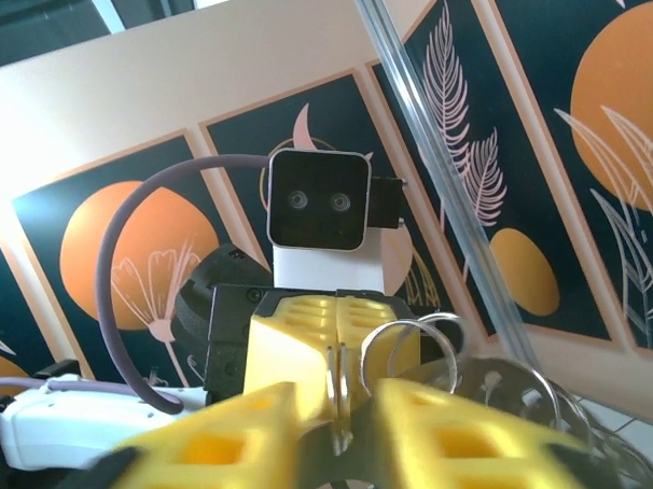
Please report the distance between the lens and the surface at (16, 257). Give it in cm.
71.2 cm.
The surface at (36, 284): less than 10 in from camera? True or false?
false
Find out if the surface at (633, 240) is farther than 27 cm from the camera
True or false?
true
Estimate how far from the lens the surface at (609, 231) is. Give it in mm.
Somewhere near 567 mm.
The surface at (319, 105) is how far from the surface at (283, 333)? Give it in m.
Somewhere around 0.771 m.
